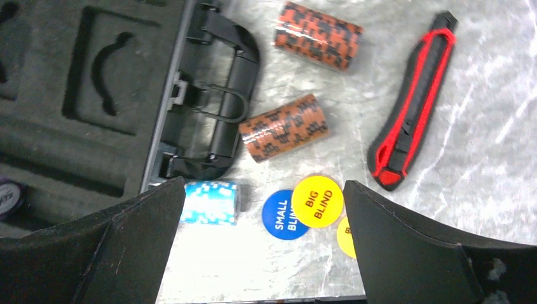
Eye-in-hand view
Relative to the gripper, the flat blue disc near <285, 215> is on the right.
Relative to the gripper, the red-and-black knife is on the right.
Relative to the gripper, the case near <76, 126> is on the left.
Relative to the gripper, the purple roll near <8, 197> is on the left.
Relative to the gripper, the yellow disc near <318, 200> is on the right.
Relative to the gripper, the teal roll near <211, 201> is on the left.
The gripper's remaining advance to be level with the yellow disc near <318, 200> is 1.9 in.
